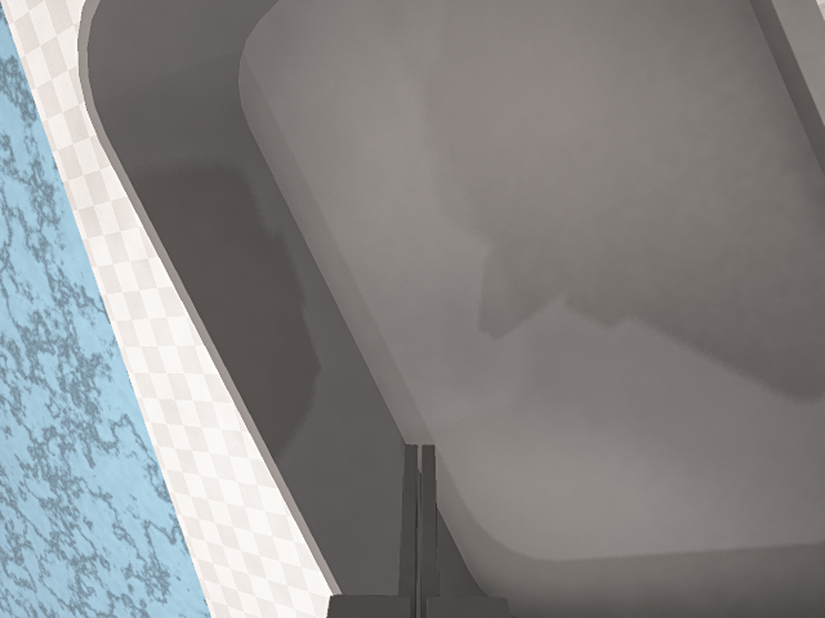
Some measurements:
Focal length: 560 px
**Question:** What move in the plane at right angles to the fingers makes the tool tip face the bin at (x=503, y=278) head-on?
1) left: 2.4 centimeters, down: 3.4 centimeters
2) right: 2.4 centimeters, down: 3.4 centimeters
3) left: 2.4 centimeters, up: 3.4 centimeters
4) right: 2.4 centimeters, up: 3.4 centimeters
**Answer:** 4)

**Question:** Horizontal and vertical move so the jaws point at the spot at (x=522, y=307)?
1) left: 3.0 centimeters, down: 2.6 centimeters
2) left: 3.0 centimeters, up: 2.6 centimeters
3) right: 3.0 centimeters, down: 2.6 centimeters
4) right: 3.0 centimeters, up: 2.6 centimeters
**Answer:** 4)

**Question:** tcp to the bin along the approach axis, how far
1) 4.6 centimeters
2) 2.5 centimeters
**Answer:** 1)

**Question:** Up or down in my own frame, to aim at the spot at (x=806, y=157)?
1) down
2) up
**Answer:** 2)

